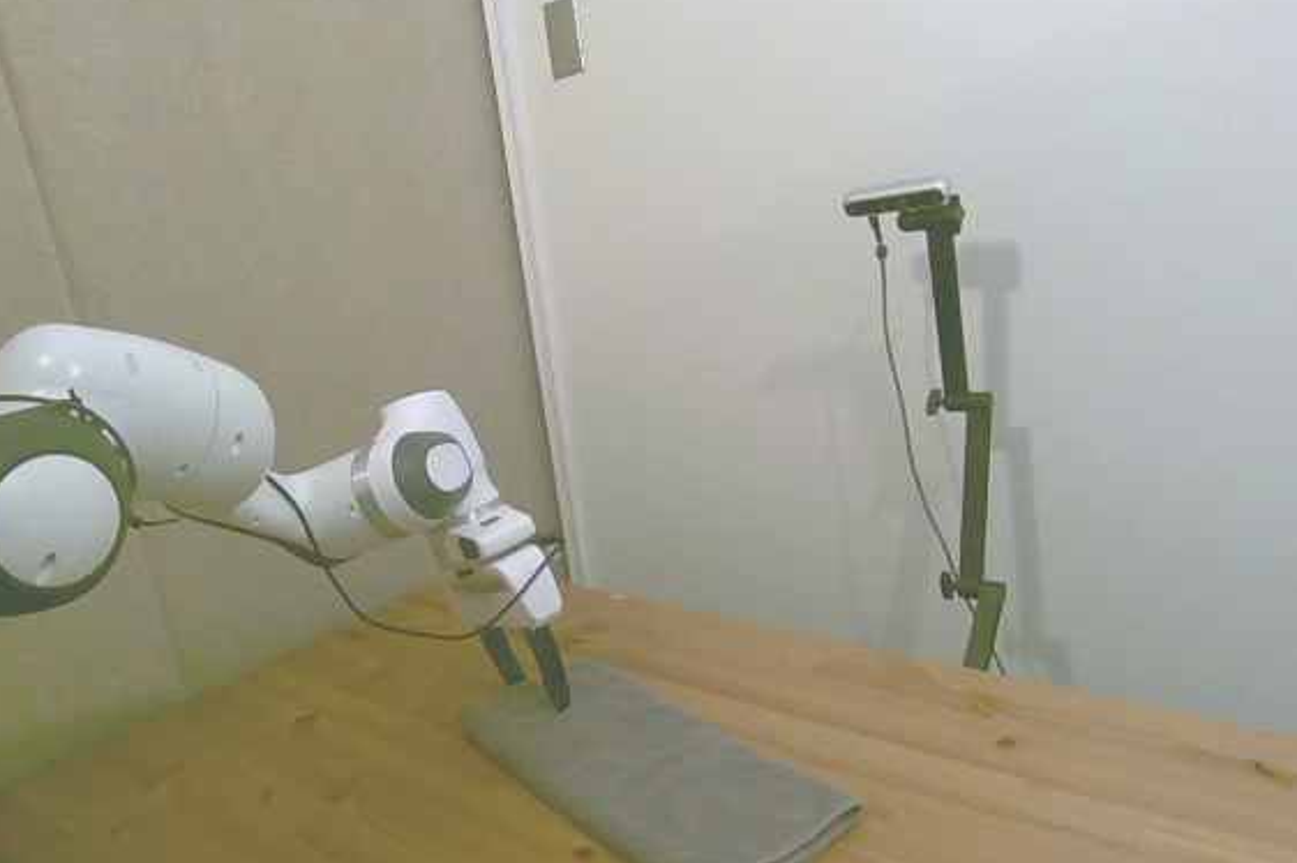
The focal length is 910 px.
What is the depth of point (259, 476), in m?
0.659
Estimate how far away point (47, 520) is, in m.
0.453
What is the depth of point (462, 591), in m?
0.987
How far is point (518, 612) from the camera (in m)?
0.891
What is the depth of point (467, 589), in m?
0.981
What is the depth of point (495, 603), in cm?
92.8
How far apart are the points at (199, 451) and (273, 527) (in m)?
0.216
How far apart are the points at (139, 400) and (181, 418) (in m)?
0.029
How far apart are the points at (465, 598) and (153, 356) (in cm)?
47.9
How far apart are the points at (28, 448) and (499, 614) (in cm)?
53.1
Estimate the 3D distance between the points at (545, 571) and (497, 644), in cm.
15.7
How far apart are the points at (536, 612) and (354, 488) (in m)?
0.206
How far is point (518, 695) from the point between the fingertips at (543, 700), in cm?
4.1
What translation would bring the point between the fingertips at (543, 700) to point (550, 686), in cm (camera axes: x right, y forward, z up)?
1.1, -5.1, 2.7
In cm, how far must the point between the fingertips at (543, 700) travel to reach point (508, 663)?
5.9
